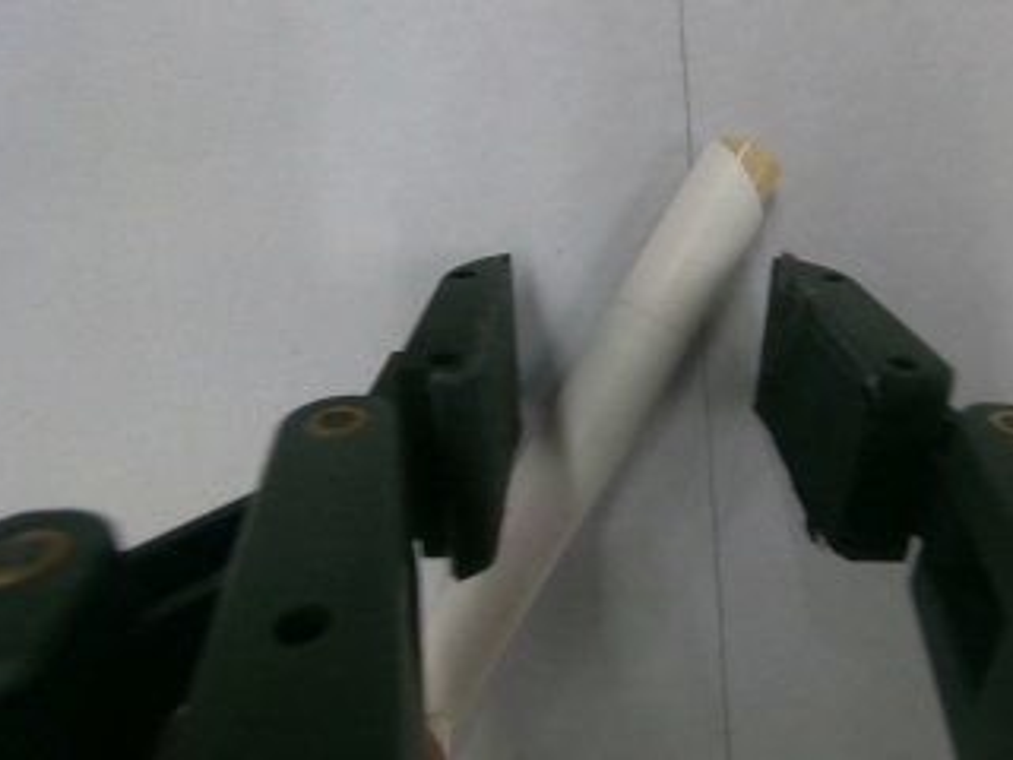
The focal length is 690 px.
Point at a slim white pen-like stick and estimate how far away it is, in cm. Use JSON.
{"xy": [713, 216], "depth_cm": 9.6}
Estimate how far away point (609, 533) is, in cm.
11.0
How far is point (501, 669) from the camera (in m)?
0.112
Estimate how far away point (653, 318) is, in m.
0.098
